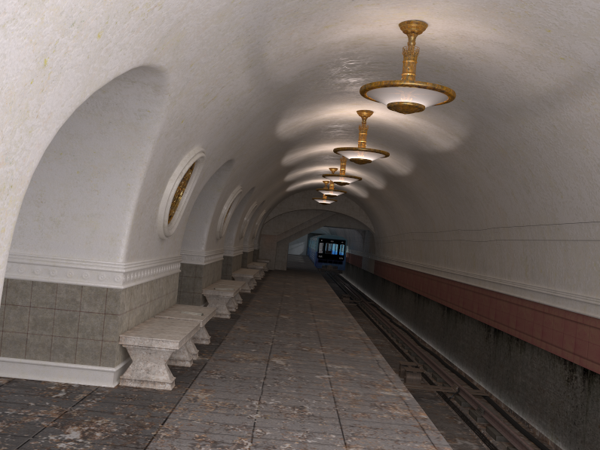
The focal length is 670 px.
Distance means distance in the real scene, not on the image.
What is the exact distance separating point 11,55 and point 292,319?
10.8m

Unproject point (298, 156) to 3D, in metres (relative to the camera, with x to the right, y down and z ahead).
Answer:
(-0.03, -1.76, 17.18)

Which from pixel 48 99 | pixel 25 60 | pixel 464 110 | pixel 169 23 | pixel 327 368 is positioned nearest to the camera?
pixel 25 60

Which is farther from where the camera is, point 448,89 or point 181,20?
point 448,89

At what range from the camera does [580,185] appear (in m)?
8.55

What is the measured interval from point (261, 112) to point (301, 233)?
24.1 metres

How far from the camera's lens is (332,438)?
5566mm

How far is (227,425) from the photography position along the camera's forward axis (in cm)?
563

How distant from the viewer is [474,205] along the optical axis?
13.5m

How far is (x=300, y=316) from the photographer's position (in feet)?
46.0

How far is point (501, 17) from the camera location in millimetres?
6506

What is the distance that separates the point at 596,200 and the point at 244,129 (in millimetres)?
4829

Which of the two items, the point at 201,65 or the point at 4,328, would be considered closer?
the point at 201,65

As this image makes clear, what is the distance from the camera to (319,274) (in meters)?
32.3

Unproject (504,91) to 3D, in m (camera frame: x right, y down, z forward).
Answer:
(2.54, -1.66, 8.38)

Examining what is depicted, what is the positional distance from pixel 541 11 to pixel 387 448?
4060mm

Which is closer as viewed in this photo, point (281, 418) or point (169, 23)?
point (169, 23)

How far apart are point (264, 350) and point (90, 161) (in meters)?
4.21

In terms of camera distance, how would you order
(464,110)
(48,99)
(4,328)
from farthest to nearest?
(464,110)
(4,328)
(48,99)

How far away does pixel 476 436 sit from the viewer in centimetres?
1028

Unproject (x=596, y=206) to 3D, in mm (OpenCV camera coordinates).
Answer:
(3644, -231, 8320)

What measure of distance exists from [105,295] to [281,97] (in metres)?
4.11

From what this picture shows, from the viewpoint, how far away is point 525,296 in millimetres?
11231
